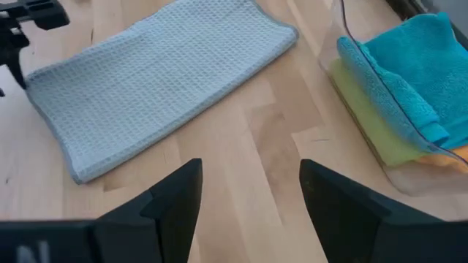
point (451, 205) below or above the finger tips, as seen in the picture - below
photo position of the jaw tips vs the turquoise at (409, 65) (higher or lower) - lower
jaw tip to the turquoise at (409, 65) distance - 270 millimetres
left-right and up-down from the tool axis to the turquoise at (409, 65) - right: 192 millimetres, up: 32 millimetres
